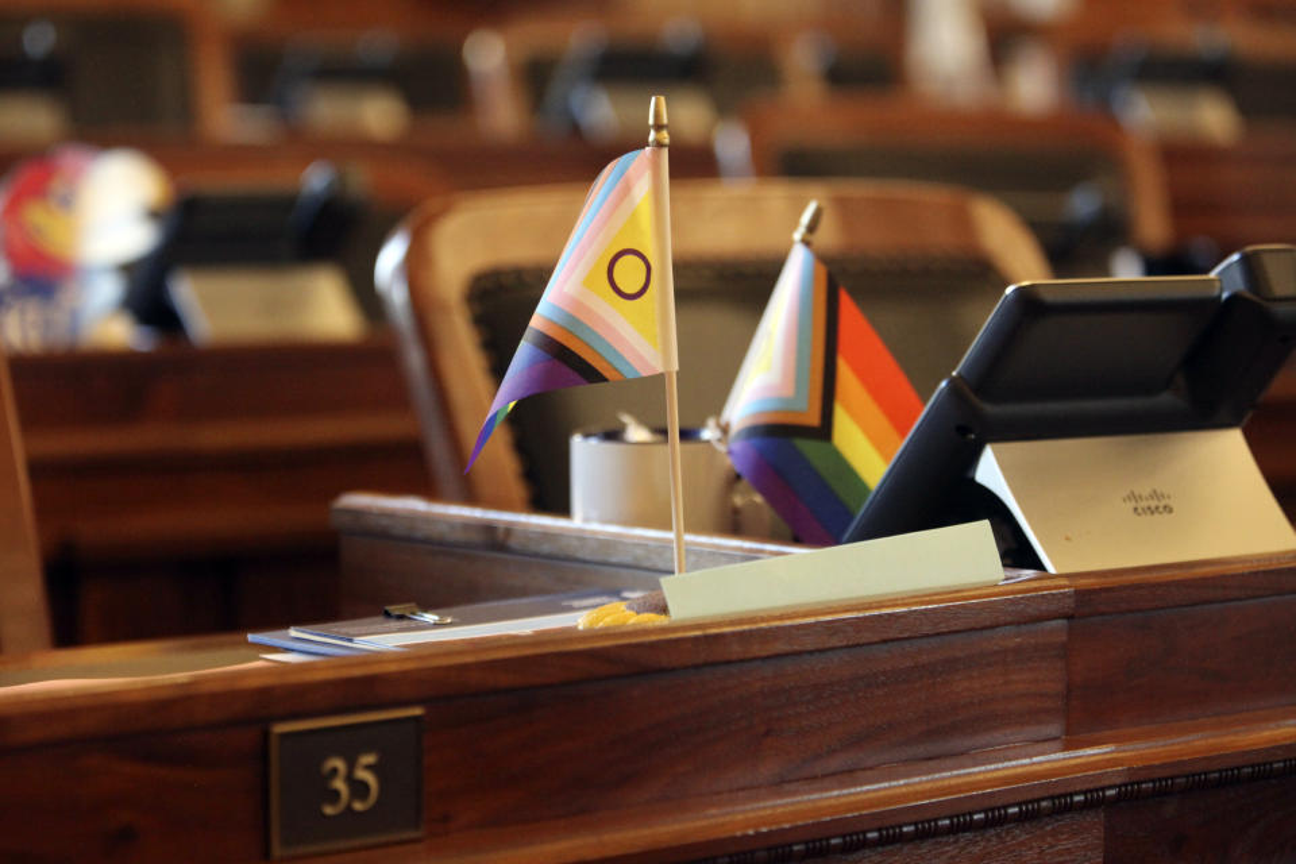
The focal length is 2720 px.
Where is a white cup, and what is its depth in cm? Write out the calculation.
Location: (648, 481)
Edges: (571, 471), (732, 492)
Size in the image = √((732 − 571)² + (492 − 471)²) = 162 px
True size ≈ 10.4 cm
Depth = focal length × true size / size in the image = 2720 × 10.4 / 162 = 174.6 cm
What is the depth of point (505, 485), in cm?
204.9
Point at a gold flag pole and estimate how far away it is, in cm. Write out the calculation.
Location: (668, 303)
Edges: (656, 96), (681, 570)
Size in the image = √((681 − 656)² + (570 − 96)²) = 475 px
True size ≈ 25.3 cm
Depth = focal length × true size / size in the image = 2720 × 25.3 / 475 = 144.9 cm
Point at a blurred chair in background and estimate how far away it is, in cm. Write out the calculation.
Location: (717, 304)
Edges: (404, 358), (1030, 239)
Size in the image = √((1030 − 404)² + (358 − 239)²) = 637 px
True size ≈ 51.8 cm
Depth = focal length × true size / size in the image = 2720 × 51.8 / 637 = 221.2 cm
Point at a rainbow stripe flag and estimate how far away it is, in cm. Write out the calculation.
Location: (600, 296)
Edges: (465, 471), (664, 150)
Size in the image = √((664 − 465)² + (471 − 150)²) = 378 px
True size ≈ 20.2 cm
Depth = focal length × true size / size in the image = 2720 × 20.2 / 378 = 145.4 cm
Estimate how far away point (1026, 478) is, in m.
1.522
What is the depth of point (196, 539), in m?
2.923
